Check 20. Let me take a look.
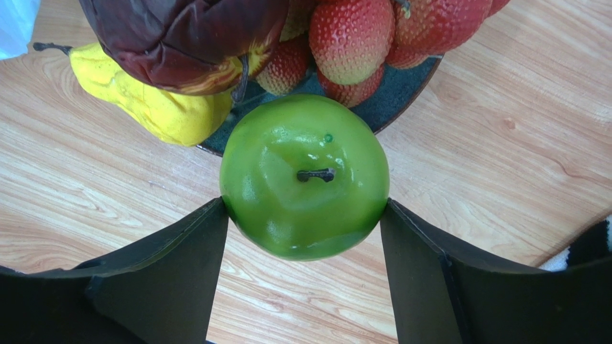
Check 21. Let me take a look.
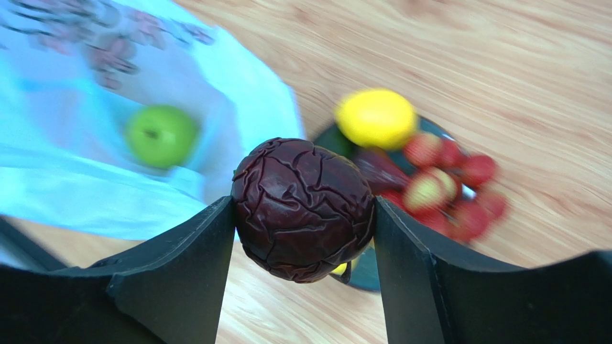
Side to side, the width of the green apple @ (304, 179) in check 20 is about 73 mm.
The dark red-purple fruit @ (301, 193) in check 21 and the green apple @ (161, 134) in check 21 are 290 mm apart.
